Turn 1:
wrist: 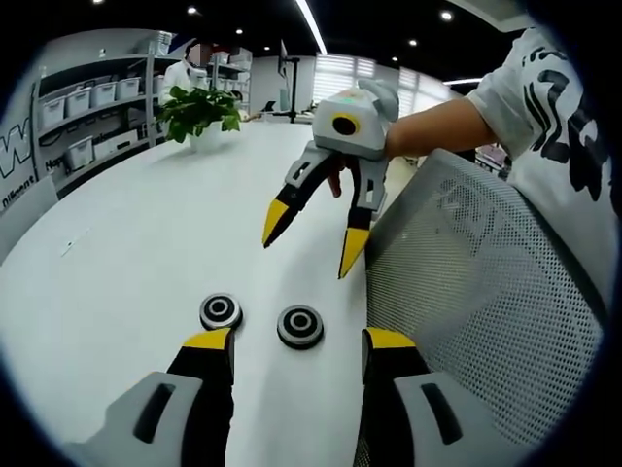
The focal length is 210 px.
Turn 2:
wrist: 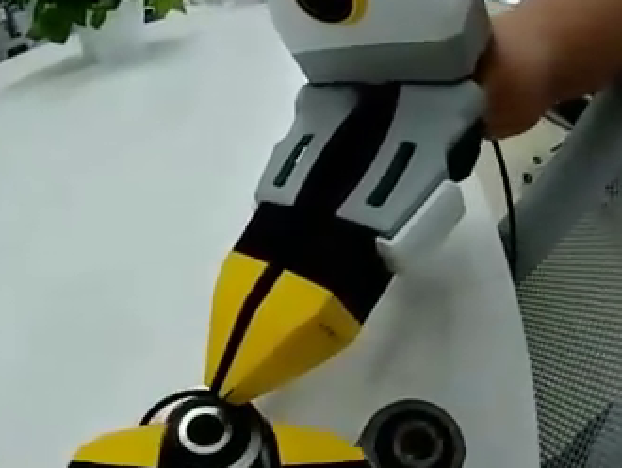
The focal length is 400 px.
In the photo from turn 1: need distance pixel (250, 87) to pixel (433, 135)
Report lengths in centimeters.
approximately 504.9 cm
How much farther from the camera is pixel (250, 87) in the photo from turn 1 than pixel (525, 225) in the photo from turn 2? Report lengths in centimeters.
348.0 cm
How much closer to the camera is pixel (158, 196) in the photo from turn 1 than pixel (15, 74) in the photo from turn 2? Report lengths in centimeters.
28.0 cm
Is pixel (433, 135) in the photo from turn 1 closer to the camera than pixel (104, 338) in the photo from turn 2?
no
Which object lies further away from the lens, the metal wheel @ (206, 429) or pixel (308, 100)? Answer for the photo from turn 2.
pixel (308, 100)
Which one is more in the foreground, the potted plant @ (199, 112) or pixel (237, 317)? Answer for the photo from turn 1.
pixel (237, 317)
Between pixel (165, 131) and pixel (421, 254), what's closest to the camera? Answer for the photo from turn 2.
pixel (421, 254)
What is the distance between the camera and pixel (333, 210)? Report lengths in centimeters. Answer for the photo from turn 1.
approximately 38.9 cm
